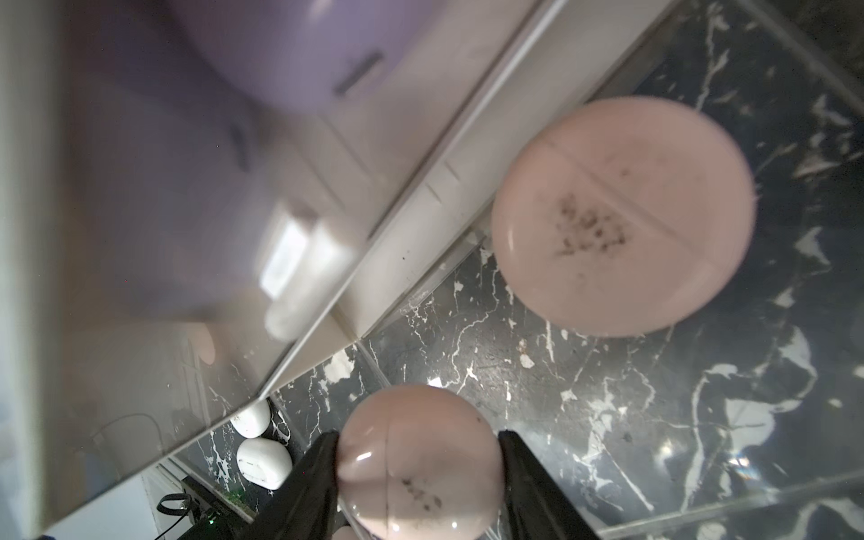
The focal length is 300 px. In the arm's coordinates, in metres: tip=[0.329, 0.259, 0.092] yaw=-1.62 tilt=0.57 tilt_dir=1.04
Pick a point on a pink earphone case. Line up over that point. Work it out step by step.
Pink earphone case: at (416, 463)
Spot straight below the gripper: (420, 445)
Offset right in the picture: about 0.008 m
Offset up in the picture: about 0.010 m (measured parallel to the ground, though from here the point appears below the landing spot)
Picture right, in the arm's axes = (cos(yaw), sin(yaw)) = (cos(-1.62), sin(-1.62)) = (-0.049, -0.999)
Picture up, in the arm's axes = (-sin(yaw), cos(yaw)) = (0.999, -0.049)
Move = offset right * picture right + offset up * picture up = 0.008 * (-0.049, -0.999) + 0.010 * (0.999, -0.049) = (0.010, -0.008) m
Goal = tip + move = (0.329, 0.259) + (0.010, -0.008) = (0.339, 0.251) m
Length of the move = sqrt(0.010^2 + (-0.008)^2) = 0.013 m
Lined up to begin with (within 0.02 m)? 0.013 < 0.02, so yes
